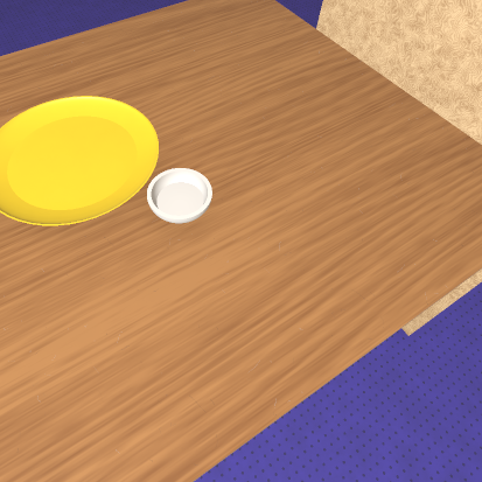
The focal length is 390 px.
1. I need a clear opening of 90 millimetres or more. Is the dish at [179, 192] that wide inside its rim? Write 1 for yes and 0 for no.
0
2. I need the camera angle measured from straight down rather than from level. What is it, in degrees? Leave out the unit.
32
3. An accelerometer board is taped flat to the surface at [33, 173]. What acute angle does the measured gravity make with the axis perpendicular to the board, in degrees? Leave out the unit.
0
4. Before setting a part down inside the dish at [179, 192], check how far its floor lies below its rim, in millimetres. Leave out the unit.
12
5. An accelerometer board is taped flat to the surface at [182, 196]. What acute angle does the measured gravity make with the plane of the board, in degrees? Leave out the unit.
90
